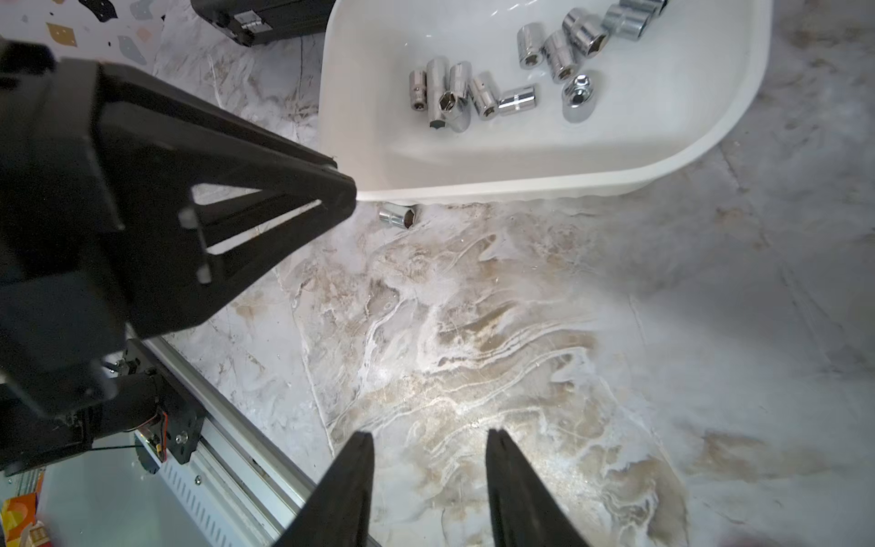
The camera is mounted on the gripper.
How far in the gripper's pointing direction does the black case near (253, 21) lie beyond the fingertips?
331 millimeters
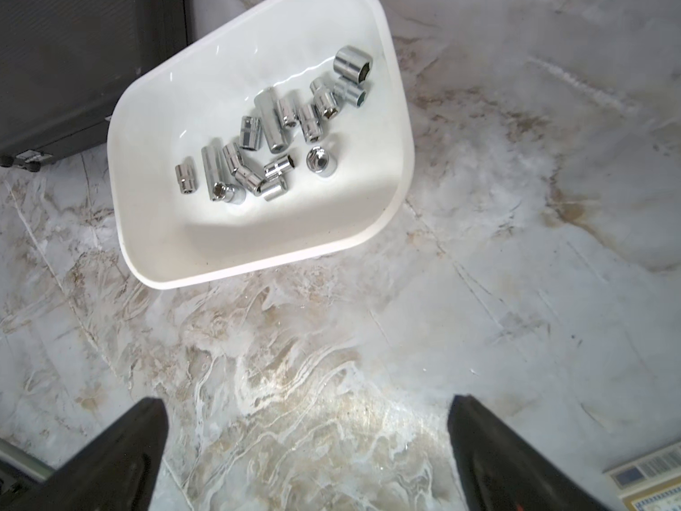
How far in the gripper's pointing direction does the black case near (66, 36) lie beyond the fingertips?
285 millimeters
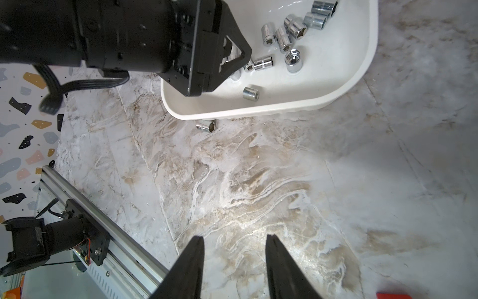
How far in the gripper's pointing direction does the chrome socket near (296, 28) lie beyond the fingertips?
190 millimeters
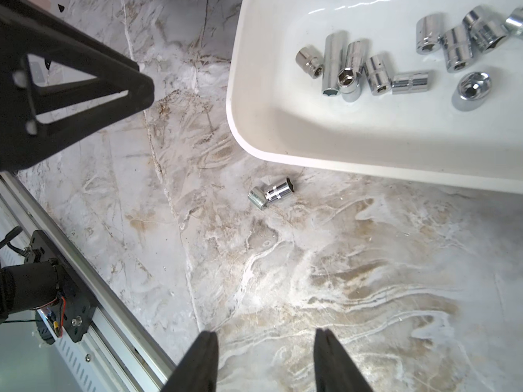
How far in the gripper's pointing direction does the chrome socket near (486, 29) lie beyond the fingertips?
150 millimeters
